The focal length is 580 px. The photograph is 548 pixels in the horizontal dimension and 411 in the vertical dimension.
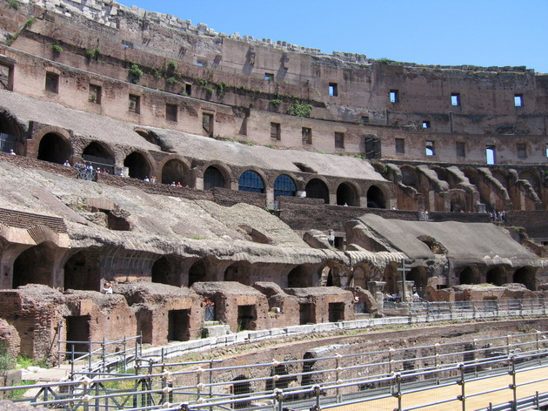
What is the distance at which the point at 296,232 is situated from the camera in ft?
121

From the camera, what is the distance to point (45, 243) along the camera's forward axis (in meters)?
18.4

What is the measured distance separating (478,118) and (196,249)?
166 feet

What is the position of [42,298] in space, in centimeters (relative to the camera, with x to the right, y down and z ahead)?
(-588, 235, 1476)

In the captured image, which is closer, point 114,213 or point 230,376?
point 230,376

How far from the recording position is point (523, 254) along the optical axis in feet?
130

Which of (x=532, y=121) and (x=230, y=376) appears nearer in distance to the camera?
(x=230, y=376)

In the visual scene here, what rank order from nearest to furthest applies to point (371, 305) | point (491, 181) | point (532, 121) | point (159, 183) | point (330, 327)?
point (330, 327) < point (371, 305) < point (159, 183) < point (491, 181) < point (532, 121)

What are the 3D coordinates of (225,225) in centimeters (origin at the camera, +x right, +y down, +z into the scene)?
(-259, 110, 3122)

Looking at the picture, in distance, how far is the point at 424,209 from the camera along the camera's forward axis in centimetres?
4897

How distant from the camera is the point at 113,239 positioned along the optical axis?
2061 centimetres

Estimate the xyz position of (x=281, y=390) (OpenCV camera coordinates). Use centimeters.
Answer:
(11, 279, 880)

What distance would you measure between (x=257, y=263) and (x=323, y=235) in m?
8.95

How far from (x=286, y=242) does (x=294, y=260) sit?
2.63 metres

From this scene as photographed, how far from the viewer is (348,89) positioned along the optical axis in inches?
2517

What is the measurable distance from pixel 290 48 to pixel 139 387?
57.8 meters

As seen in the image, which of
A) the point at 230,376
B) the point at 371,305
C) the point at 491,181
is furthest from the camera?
the point at 491,181

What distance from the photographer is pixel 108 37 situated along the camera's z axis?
5047cm

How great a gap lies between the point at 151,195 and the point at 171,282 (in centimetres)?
860

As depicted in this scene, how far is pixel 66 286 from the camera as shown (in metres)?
21.0

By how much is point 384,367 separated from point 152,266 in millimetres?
10067

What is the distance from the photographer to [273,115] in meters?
52.7

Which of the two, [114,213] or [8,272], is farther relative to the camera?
[114,213]
